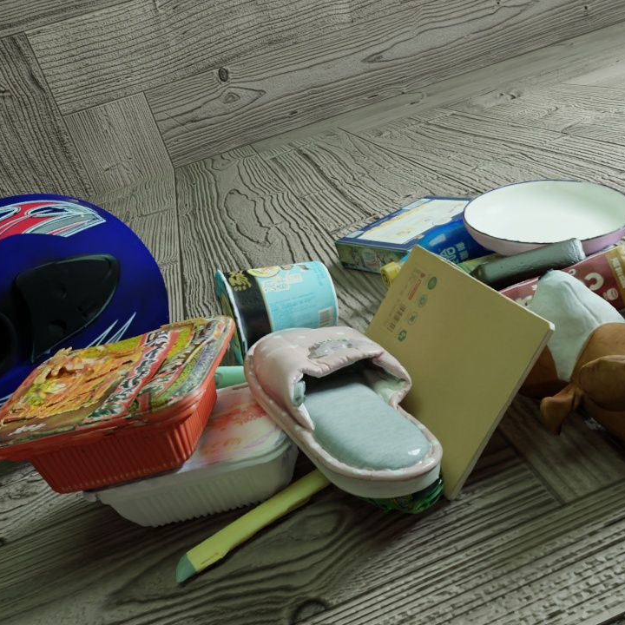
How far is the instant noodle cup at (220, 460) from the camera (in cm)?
67.2
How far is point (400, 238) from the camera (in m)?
1.078
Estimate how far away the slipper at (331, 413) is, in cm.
62.6
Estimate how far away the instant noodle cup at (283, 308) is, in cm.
91.7
